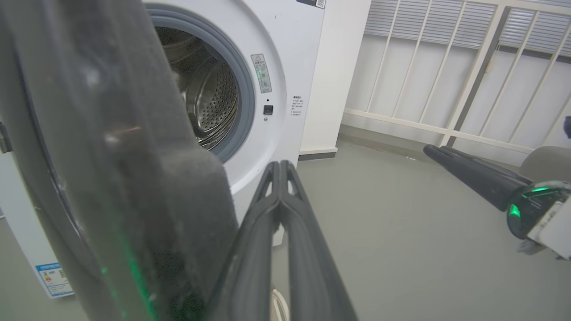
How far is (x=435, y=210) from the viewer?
3.508 ft

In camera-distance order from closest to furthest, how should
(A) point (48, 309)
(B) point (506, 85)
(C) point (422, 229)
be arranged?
(A) point (48, 309)
(C) point (422, 229)
(B) point (506, 85)

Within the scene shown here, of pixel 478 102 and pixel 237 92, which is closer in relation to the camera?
pixel 237 92

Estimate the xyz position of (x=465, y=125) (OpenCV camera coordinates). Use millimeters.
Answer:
(1471, -235, 1734)

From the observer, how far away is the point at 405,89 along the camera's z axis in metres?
1.786

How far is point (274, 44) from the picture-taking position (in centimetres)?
43.8

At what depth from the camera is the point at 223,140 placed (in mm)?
538

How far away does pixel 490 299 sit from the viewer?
657mm

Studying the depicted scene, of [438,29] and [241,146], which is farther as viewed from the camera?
[438,29]

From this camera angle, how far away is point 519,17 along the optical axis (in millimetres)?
1338

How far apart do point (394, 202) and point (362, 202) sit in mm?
179

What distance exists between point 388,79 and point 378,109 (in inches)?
10.36

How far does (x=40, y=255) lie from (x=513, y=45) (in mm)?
2501

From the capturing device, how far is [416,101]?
5.865ft

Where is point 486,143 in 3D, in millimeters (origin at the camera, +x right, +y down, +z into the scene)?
(1636, -90, 1710)

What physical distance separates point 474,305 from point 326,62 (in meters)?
1.149

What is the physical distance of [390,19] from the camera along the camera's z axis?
1.626m

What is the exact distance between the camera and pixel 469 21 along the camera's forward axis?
1438 millimetres

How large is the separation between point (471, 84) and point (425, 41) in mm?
460

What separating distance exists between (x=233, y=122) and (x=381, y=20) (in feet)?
5.655

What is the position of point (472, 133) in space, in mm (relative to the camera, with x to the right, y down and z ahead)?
(1534, -171, 1736)

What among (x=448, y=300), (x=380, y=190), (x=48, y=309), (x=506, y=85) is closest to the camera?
(x=48, y=309)
